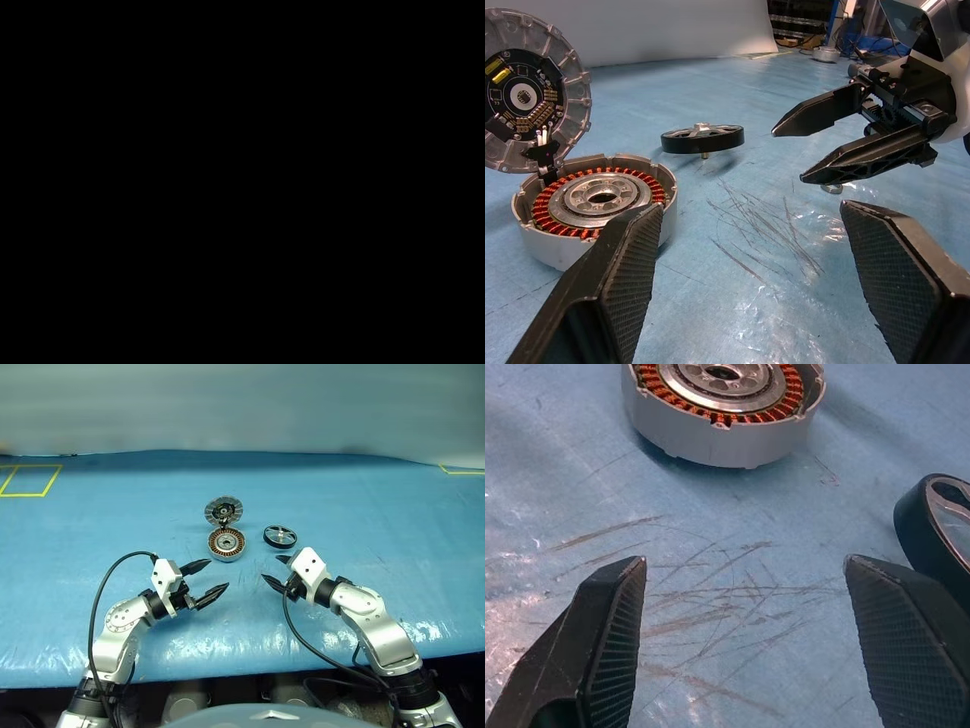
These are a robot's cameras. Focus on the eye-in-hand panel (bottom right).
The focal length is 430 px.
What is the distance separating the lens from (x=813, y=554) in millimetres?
182

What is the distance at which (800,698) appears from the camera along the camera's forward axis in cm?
14.7

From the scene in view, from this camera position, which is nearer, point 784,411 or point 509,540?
point 509,540

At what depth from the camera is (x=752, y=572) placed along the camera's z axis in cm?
17.0

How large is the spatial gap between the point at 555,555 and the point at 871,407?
204 millimetres

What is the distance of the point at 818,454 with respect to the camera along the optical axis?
220 millimetres

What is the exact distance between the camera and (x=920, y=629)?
74 millimetres

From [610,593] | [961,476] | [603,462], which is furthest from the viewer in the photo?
[961,476]

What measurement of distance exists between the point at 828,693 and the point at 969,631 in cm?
8.7

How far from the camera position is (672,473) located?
189 mm

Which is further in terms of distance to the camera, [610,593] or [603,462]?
[603,462]

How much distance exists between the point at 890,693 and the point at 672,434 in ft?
0.438

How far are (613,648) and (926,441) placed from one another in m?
0.241

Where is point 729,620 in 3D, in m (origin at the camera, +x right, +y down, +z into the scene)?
(0.001, 0.027, 0.156)

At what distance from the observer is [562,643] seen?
0.226 feet

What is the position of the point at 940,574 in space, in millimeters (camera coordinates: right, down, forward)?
(73, 10, 152)

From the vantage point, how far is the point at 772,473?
0.666 feet

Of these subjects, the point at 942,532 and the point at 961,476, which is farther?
the point at 961,476

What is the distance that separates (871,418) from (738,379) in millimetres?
94

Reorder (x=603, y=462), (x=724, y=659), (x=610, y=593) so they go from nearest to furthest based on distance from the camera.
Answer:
(x=610, y=593)
(x=724, y=659)
(x=603, y=462)

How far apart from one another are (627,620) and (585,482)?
0.356ft

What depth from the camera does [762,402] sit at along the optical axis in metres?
0.193

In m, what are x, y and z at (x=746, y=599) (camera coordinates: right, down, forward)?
(0.007, 0.020, 0.163)
